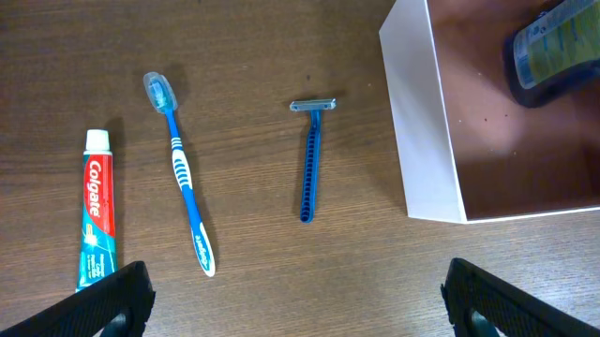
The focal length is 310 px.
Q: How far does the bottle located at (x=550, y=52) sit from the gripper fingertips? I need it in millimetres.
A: 300 millimetres
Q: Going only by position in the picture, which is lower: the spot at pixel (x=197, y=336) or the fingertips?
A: the spot at pixel (x=197, y=336)
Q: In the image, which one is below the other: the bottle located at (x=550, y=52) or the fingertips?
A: the fingertips
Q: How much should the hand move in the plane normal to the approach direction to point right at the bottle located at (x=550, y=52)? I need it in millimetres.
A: right: 214 millimetres / up: 48 millimetres
